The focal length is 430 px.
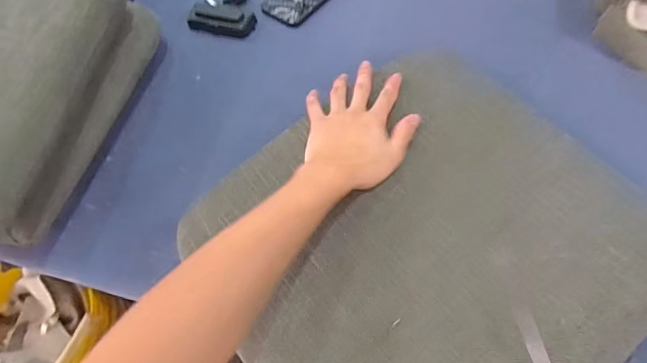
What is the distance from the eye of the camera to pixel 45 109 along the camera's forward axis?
495 millimetres

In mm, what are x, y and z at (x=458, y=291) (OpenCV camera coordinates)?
(133, 108, 418)

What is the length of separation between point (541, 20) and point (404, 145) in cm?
40.7

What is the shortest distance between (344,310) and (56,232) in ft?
1.164

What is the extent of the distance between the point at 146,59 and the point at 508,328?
1.912 ft

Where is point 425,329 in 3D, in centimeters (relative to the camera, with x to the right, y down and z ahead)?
(9.7, 14.0, 40.6)

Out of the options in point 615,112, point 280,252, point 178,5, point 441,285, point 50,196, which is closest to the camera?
point 280,252

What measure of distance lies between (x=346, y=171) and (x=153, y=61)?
1.332 ft

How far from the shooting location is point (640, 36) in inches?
22.19

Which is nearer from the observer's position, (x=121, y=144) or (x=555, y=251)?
(x=555, y=251)

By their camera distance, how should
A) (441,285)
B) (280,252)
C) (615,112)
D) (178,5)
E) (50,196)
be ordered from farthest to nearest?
(178,5) → (615,112) → (50,196) → (441,285) → (280,252)

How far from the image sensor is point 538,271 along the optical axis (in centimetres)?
41.7

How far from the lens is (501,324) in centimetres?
39.7

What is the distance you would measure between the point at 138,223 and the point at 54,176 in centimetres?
10.4

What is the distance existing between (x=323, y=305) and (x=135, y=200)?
286mm

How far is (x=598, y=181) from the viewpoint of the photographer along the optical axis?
46.2 centimetres

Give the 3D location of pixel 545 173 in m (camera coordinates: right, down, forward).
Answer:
(0.252, -0.010, 0.472)

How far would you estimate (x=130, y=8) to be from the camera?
61.4 centimetres

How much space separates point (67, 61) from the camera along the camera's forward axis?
51.9 cm

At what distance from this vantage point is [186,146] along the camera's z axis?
1.967 feet

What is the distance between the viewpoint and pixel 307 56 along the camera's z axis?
67.3cm

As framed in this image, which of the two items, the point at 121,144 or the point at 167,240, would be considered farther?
the point at 121,144

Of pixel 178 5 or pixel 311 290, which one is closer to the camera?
pixel 311 290
